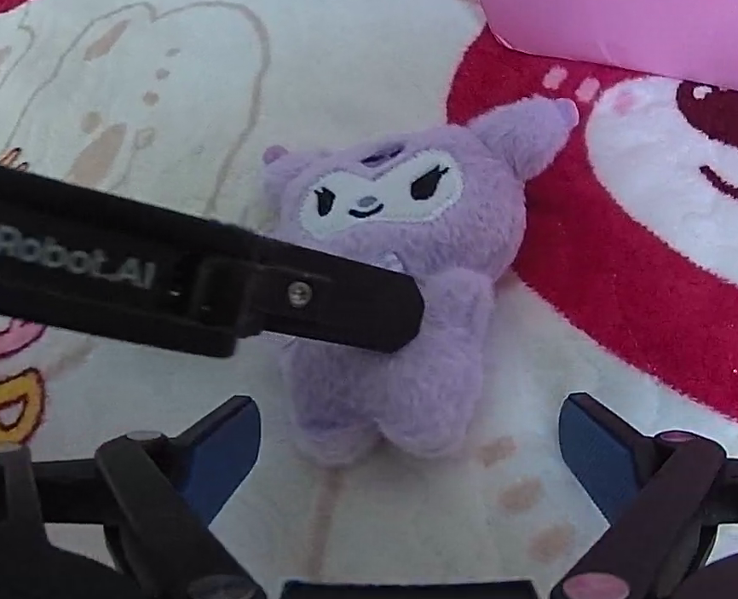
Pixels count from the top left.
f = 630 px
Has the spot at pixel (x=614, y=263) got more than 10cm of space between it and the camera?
Yes.
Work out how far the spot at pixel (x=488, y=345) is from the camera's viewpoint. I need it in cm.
From the lens, the spot at pixel (x=488, y=345) is about 17.0cm away.
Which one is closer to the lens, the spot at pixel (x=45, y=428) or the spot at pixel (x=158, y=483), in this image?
Between the spot at pixel (x=45, y=428) and the spot at pixel (x=158, y=483), the lens is nearest to the spot at pixel (x=158, y=483).
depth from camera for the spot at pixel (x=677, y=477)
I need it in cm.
The camera sees the spot at pixel (x=677, y=477) at a depth of 8.0cm.
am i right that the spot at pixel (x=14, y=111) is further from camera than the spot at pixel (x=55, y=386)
Yes.
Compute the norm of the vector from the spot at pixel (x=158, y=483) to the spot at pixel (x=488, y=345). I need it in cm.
Taking depth into account, the spot at pixel (x=158, y=483) and the spot at pixel (x=488, y=345) are 10.8cm apart.
